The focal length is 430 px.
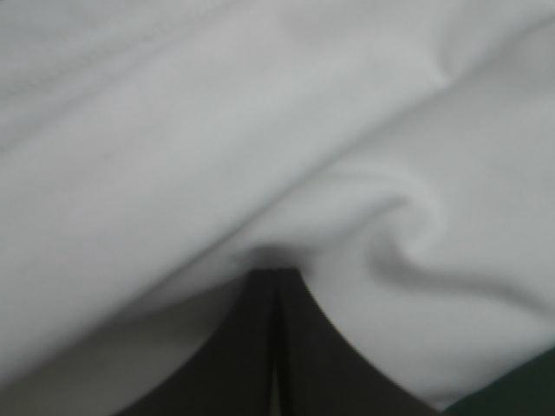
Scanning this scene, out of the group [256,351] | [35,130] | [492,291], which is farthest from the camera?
[492,291]

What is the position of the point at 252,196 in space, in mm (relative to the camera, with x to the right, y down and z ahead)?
(-6, 3, 117)

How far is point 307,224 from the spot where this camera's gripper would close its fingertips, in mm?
22

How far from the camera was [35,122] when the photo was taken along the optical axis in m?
0.104

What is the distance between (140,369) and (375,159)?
0.086m

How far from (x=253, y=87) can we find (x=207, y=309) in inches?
2.41

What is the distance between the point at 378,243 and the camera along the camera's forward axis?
5.04 inches

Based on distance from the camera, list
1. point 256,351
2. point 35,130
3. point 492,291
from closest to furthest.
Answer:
1. point 256,351
2. point 35,130
3. point 492,291

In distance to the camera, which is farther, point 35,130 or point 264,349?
point 35,130

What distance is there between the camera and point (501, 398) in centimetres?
13.8

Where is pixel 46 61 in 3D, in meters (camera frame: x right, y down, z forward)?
(-0.054, -0.030, 0.104)

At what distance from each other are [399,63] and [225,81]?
5.0cm

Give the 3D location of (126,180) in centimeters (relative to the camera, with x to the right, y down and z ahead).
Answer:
(-3.7, -0.2, 10.9)

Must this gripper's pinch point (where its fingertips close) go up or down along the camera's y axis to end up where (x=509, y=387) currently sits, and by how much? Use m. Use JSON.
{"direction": "down", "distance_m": 0.033}

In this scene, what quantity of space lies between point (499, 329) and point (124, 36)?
0.143 meters

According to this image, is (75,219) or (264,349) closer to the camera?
(264,349)

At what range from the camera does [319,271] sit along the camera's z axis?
0.406ft

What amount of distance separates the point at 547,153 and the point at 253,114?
0.313 feet

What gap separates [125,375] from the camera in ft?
0.370

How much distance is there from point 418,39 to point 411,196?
1.79 inches

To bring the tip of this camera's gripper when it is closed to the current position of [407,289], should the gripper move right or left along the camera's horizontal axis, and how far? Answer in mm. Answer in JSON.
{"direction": "right", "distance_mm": 39}

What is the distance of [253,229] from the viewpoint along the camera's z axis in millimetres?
117

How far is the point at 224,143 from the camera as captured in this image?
0.115 meters

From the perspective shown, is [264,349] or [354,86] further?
[354,86]

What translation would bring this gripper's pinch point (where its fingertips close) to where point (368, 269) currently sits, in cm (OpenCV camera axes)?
(2.7, -0.7, 0.8)

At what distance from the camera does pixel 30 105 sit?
104mm

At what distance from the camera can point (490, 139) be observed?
0.435 feet
